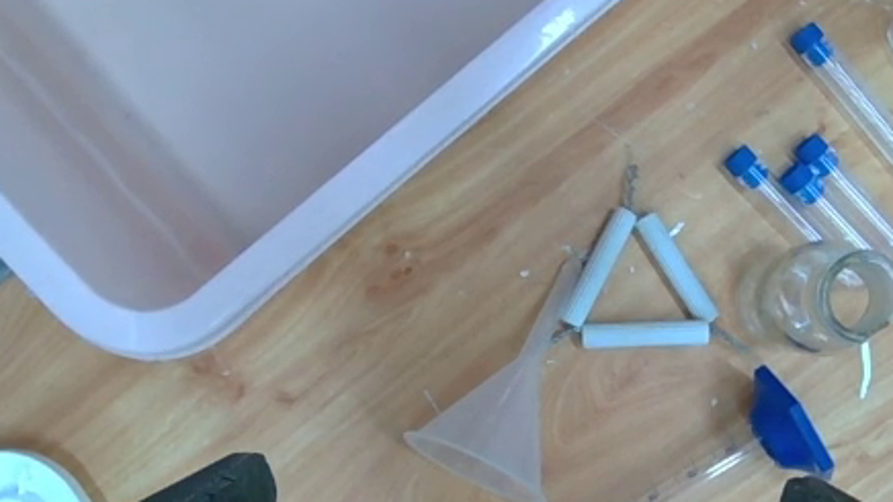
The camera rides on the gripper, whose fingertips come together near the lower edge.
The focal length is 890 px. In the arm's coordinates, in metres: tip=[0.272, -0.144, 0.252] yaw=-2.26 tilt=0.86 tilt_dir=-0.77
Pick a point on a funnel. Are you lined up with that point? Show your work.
Funnel: at (476, 439)
Where the gripper would land if it went straight down: (480, 408)
Error right in the image: about -0.002 m
Error up in the image: about -0.012 m
Image right, in the arm's axes = (cos(yaw), sin(yaw)) = (cos(-2.26), sin(-2.26)) = (-0.636, -0.772)
Image up, in the arm's axes = (-sin(yaw), cos(yaw)) = (0.772, -0.636)
Move = error right * image right + error up * image up = -0.002 * (-0.636, -0.772) + (-0.012) * (0.772, -0.636) = (-0.008, 0.009) m
Target = tip + move = (0.272, -0.144) + (-0.008, 0.009) = (0.264, -0.135) m
Distance to move = sqrt((-0.008)^2 + 0.009^2) = 0.012 m
Lined up (within 0.02 m)? 0.012 < 0.02, so yes
